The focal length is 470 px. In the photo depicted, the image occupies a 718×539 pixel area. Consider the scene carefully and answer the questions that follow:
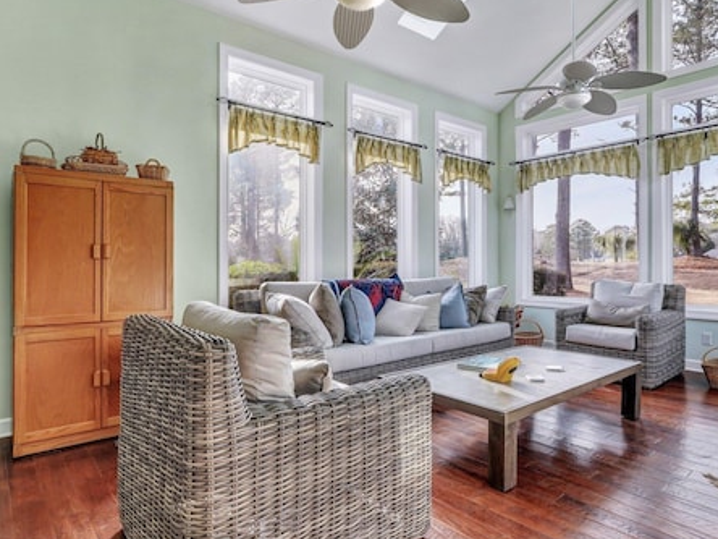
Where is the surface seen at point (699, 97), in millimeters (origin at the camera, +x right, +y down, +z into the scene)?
(3476, -1749, 4566)

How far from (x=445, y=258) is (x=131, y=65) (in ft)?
12.5

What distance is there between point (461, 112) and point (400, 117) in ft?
3.27

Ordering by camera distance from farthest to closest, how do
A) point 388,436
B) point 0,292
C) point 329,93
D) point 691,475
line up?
point 329,93 > point 0,292 > point 691,475 > point 388,436

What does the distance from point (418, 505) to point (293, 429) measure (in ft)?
2.32

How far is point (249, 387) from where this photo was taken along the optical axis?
1.63 m

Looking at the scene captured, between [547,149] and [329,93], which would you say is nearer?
[329,93]

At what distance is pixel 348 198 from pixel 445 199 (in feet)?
5.19

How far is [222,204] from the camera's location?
392cm

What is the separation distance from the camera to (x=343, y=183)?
4679mm

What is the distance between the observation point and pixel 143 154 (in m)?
3.57

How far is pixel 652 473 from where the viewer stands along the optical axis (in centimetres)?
245

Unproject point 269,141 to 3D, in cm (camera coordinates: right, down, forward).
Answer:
(-77, -112, 414)

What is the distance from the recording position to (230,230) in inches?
160

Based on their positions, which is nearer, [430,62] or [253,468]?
[253,468]

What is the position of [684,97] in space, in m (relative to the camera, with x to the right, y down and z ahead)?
(3.38, -1.78, 4.64)

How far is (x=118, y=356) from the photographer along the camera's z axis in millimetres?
3065

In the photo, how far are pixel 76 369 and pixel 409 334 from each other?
7.86 feet

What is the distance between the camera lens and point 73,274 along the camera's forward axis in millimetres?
2914

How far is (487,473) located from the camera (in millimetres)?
2525

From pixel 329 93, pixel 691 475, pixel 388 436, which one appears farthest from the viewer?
pixel 329 93

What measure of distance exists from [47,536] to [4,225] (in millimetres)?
1974

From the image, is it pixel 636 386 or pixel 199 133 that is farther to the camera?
pixel 199 133
